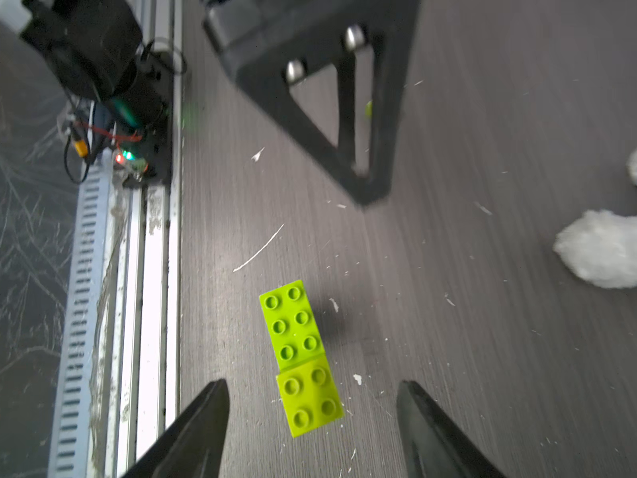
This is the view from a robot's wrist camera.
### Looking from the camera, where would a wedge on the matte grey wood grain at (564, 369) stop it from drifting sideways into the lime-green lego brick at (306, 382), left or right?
left

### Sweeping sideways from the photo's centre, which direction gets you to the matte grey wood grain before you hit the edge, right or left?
right

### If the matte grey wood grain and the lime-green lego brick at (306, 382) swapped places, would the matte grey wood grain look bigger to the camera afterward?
yes

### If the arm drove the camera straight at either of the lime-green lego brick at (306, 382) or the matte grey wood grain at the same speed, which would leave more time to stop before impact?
the matte grey wood grain

